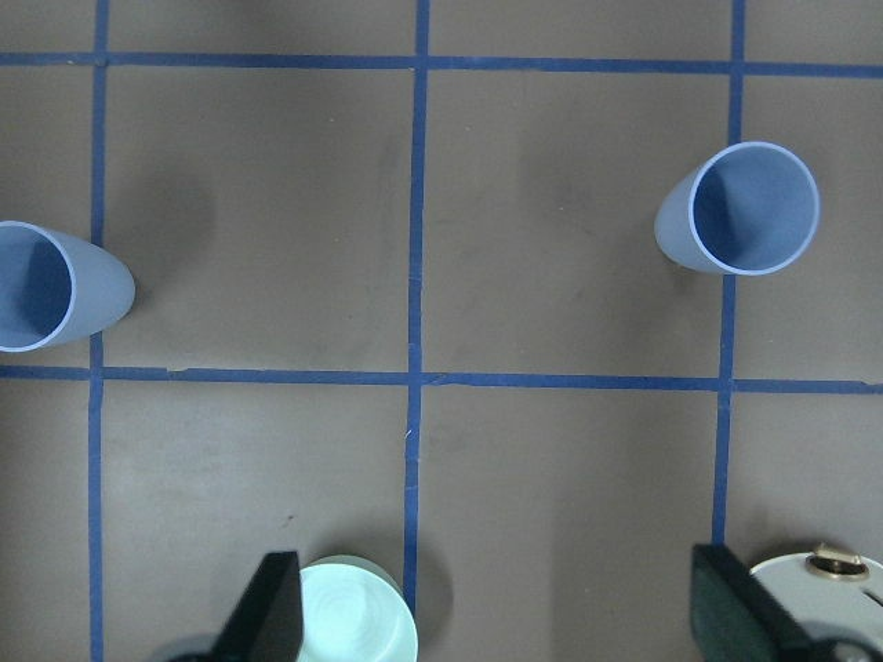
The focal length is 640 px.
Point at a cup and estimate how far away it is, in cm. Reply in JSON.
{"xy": [84, 276], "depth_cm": 40.5}
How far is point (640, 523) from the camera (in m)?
0.499
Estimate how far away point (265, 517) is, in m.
0.501
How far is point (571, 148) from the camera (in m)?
0.483
